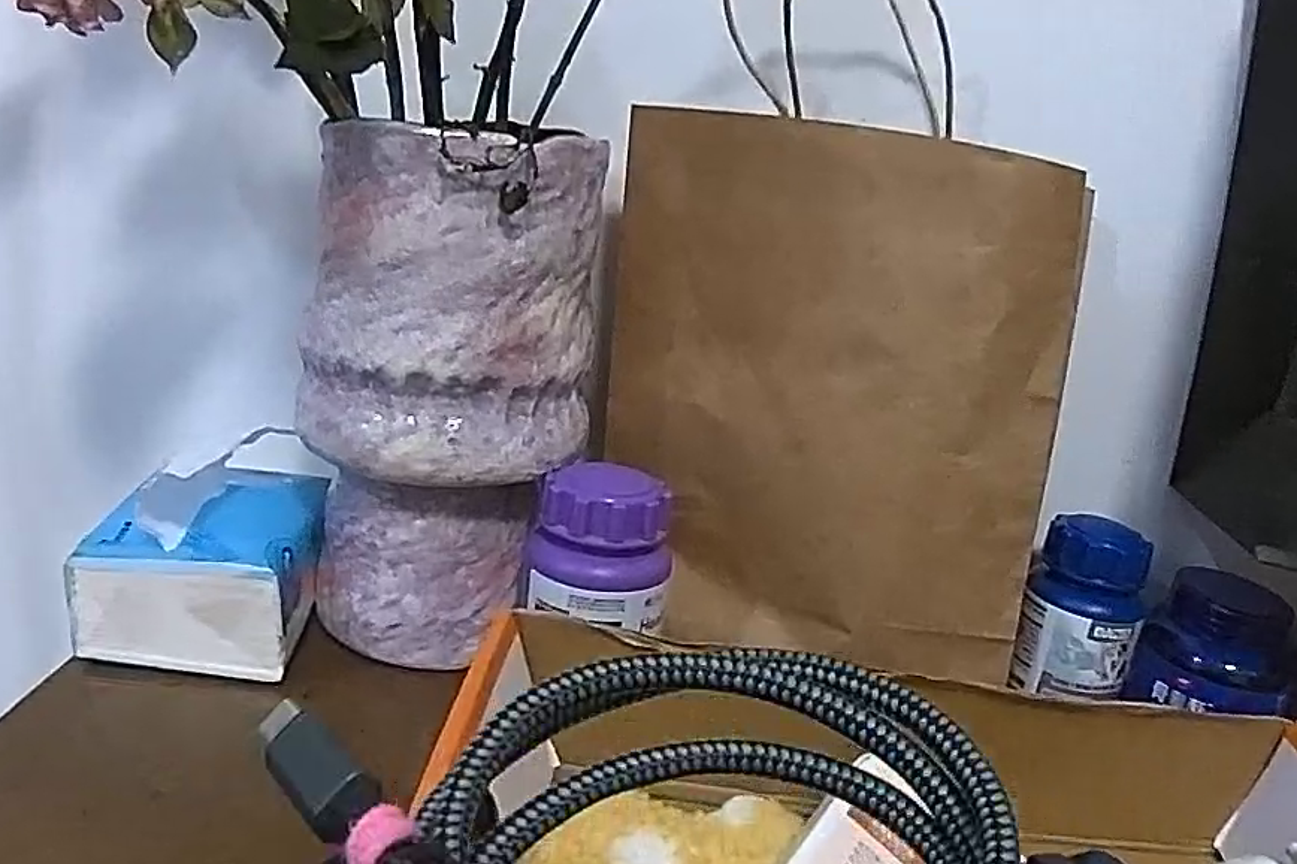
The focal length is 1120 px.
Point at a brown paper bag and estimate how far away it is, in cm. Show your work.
Location: (844, 311)
Opposite edges: (616, 269), (1068, 337)
Size in pixels = sqrt((1068 - 616)**2 + (337 - 269)**2) = 457 px
Physical size ~ 20.8 cm
Distance from the camera = focal length * physical size / size in pixels = 1120 * 20.8 / 457 = 51.0 cm
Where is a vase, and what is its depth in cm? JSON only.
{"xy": [454, 311], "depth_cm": 42.9}
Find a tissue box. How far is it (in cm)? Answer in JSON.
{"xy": [223, 594], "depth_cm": 45.3}
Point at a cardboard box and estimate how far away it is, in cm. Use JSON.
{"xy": [1160, 790], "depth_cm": 43.7}
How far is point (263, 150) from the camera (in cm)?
53.4
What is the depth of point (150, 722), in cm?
42.7
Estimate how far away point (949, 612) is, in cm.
50.6
